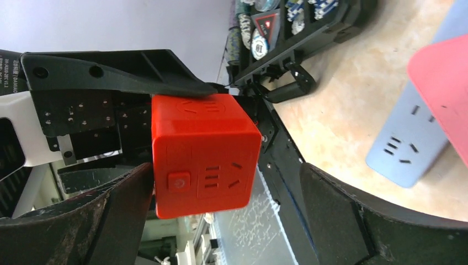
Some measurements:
### What's the sideways correction so the jaws line up with the orange power strip at 207,136?
Left by 10 millimetres

### What's the sideways correction so the jaws line up with the pink triangular power strip at 437,65?
Right by 133 millimetres

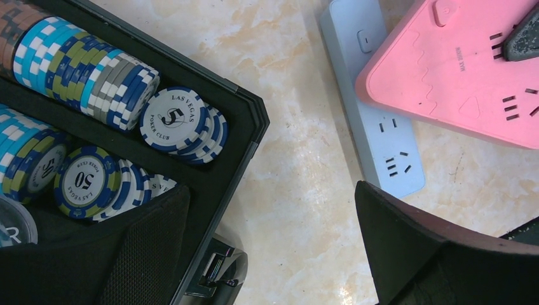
### What's the sideways correction so the jaws line up with the light blue power strip?
Right by 64 millimetres

